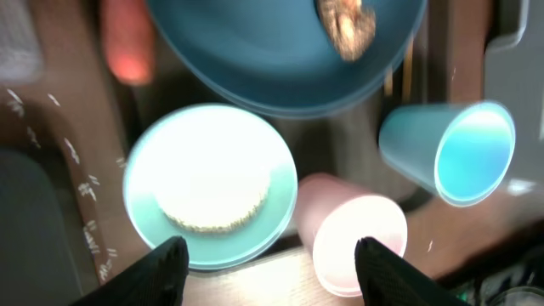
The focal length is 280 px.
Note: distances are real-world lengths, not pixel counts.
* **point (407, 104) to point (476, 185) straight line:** 10 centimetres.
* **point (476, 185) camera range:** 22 centimetres.
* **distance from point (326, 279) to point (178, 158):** 14 centimetres.
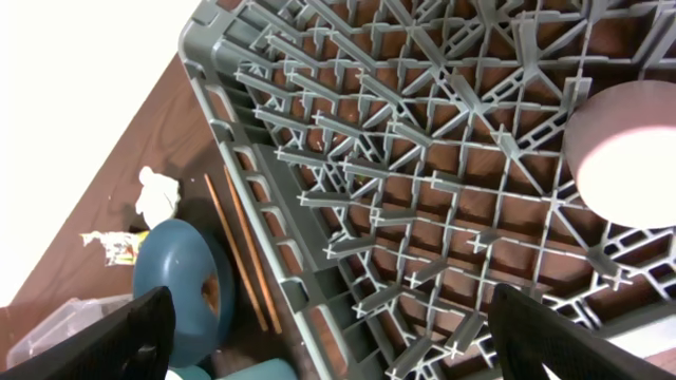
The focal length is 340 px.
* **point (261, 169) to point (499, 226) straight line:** 24 centimetres.
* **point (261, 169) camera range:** 38 centimetres.
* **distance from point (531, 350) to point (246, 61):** 48 centimetres.
